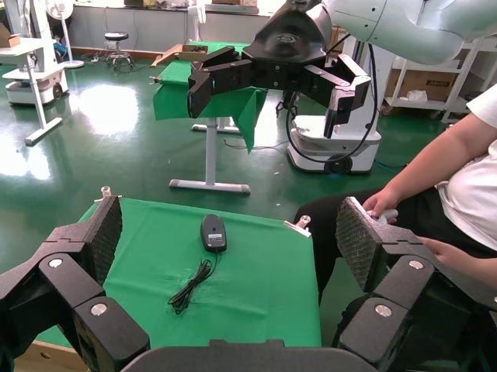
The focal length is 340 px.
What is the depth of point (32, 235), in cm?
215.6
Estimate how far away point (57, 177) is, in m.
2.76
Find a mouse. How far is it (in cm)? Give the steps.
Pixel: (213, 231)
Edge pixels: (200, 233), (225, 233)
Apparent size = 225 - 200 = 25 px
Actual size: about 6.2 cm
Depth = focal length * actual size / apparent size = 340 * 6.2 / 25 = 84.3 cm
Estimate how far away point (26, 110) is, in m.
3.96
